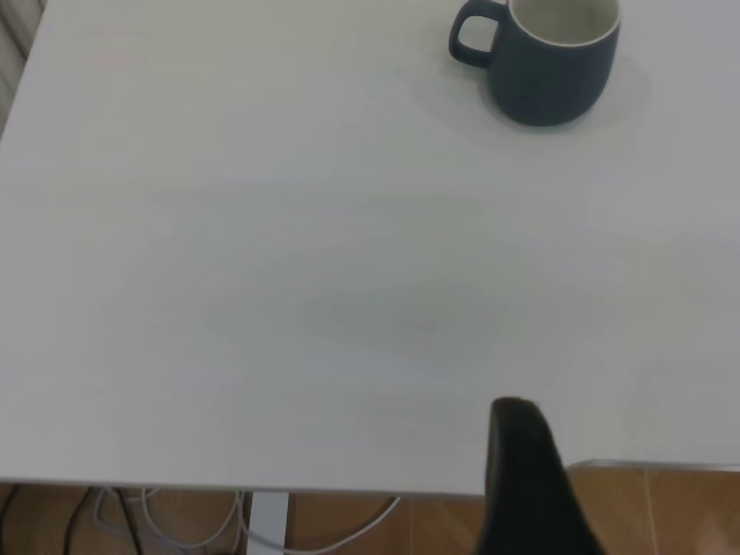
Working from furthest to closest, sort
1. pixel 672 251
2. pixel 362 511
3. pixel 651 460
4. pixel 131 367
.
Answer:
pixel 362 511 > pixel 672 251 > pixel 131 367 > pixel 651 460

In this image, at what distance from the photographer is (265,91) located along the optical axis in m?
0.601

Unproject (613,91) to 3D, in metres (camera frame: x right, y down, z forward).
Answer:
(0.197, -0.162, 0.597)

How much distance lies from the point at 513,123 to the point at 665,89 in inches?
5.22

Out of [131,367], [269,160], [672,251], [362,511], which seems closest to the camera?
[131,367]

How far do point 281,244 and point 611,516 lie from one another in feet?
2.870

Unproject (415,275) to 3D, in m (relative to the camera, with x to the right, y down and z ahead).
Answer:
(0.028, -0.007, 0.523)

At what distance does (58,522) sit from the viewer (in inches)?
48.56

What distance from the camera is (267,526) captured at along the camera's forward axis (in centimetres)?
116.6

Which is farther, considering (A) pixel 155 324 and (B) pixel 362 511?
(B) pixel 362 511

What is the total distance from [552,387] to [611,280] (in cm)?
9.7

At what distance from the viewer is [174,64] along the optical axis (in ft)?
2.020

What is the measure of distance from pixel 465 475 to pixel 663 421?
0.137 metres

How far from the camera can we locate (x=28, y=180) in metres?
0.563

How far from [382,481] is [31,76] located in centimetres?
45.3

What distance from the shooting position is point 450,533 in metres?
1.153

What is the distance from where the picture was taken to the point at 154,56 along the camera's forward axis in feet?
2.033

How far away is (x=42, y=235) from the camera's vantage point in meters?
0.541

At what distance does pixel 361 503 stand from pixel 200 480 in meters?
0.759

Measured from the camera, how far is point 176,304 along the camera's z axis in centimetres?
51.4

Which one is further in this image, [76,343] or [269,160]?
[269,160]

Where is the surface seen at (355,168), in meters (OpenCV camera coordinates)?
(-0.018, -0.094, 0.566)

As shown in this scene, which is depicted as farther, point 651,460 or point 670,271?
point 670,271
